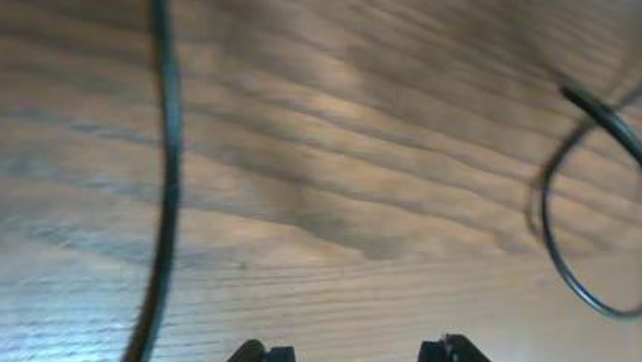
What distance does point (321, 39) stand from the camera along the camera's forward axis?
174mm

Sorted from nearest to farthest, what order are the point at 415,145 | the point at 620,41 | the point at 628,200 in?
the point at 415,145
the point at 620,41
the point at 628,200

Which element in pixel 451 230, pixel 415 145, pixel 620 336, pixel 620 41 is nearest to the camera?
pixel 415 145

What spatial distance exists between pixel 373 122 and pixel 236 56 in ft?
0.193

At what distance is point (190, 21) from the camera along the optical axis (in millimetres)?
150

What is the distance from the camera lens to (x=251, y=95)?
164 millimetres

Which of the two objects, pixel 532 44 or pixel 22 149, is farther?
pixel 532 44

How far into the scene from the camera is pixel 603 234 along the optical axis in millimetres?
300

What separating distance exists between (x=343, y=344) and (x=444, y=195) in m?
0.076

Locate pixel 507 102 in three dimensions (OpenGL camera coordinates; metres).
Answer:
(0.087, 0.037, -0.230)

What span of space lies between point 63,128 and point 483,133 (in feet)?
0.549

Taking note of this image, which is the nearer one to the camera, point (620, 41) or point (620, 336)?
point (620, 41)

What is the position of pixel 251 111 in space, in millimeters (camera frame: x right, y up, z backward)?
(-22, 22, -165)

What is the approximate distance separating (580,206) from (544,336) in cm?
7.7

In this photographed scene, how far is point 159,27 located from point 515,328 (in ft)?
0.750

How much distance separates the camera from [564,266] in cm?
28.3

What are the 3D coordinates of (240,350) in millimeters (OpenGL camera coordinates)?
(-13, -28, -85)

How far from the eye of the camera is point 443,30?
7.97 inches

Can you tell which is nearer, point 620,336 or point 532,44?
point 532,44

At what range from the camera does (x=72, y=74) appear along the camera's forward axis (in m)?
0.136

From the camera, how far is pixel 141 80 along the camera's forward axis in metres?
0.145

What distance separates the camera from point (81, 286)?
14.7cm

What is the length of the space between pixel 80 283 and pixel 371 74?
11.8cm
